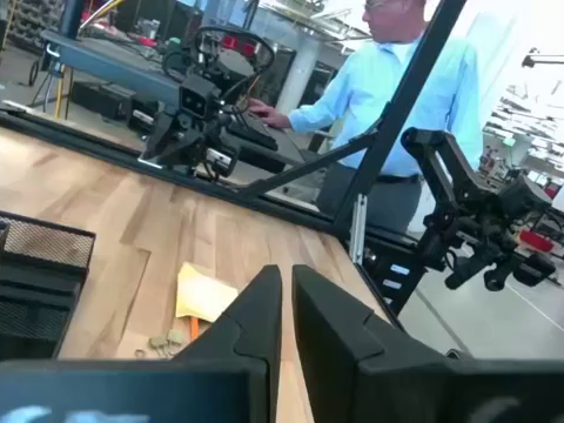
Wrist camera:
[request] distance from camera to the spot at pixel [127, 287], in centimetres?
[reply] Estimated at 33.9 cm.
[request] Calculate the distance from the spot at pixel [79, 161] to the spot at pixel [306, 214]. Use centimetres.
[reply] About 36.2 cm apart.
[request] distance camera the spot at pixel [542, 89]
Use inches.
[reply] 138.7 in from the camera.
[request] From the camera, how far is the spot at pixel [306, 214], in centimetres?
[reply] Close to 65.5 cm.
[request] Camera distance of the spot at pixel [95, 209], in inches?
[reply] The camera is 16.7 in from the spot at pixel [95, 209].
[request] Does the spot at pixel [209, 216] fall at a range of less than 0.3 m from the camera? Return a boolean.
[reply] False
